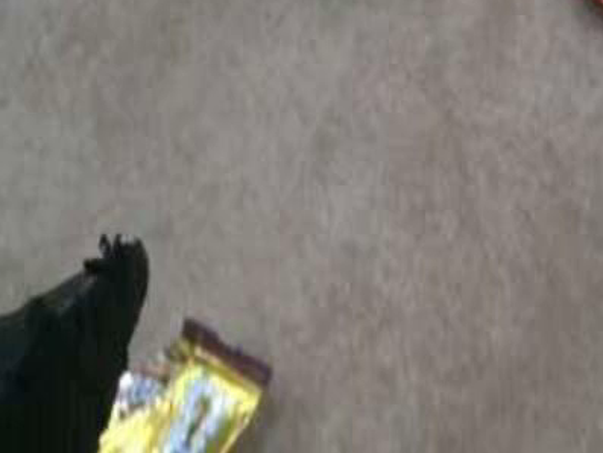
The z-distance from the camera to pixel <287, 411> is 331 mm.
In this image, the depth of pixel <561, 450> is roughly 301 mm.
The distance between the camera and pixel <363, 221> comes out to 374 mm.
Of pixel <299, 389> and pixel <81, 76>, the more distant from the viewpoint is pixel <81, 76>.
Comparing pixel <263, 114> and pixel <380, 286>, the smaller distance from the camera belongs to pixel <380, 286>.
A straight line from pixel <287, 411> to pixel <81, 76> would be 216 mm long.
